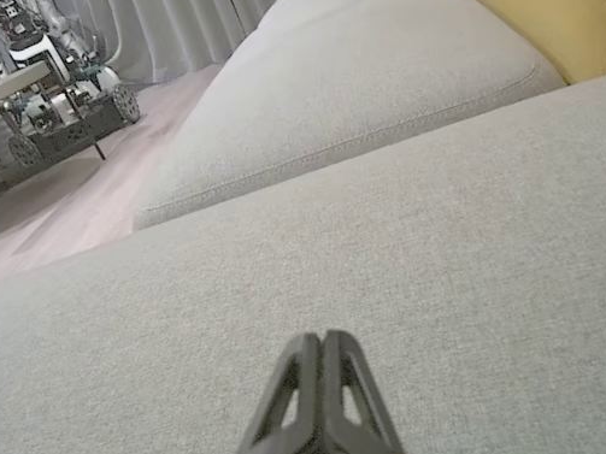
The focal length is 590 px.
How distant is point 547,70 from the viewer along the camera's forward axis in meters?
0.69

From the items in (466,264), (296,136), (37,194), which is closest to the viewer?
(466,264)

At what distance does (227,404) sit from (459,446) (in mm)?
114

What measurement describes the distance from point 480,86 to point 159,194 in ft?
1.32

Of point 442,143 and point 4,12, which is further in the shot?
point 4,12

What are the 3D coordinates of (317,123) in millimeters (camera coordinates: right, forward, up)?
(17, 729, 121)

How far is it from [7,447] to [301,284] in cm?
18.6

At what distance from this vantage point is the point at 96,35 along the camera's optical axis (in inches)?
159.17

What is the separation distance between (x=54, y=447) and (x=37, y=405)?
1.89 inches

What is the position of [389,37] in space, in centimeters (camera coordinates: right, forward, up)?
(12.5, 89.4, 27.0)

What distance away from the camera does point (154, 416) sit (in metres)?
0.29

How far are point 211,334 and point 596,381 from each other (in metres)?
0.20

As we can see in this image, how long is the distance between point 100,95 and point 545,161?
3.15m

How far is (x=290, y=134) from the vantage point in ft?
2.41

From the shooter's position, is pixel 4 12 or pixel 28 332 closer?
pixel 28 332

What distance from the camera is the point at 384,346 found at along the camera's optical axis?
0.27 meters

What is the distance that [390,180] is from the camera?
42.4 cm

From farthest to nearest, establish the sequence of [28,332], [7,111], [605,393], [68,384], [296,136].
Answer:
[7,111] → [296,136] → [28,332] → [68,384] → [605,393]

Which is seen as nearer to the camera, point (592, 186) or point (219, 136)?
point (592, 186)

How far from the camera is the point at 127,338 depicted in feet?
1.19

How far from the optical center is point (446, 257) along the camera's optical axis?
309 millimetres

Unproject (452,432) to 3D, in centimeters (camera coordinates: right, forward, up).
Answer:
(5.7, 21.9, -7.9)

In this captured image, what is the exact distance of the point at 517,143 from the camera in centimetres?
39.6
